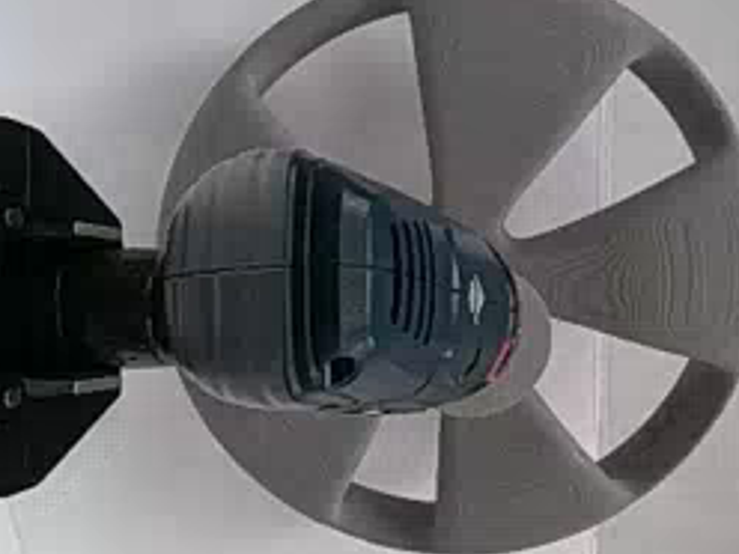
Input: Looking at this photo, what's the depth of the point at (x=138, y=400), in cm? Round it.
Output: 41
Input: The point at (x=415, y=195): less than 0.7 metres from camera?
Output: yes
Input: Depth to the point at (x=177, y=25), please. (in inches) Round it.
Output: 14
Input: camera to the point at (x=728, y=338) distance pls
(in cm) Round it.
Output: 29
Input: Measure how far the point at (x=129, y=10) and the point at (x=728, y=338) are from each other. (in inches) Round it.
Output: 14
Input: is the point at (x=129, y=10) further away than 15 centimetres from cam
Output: yes
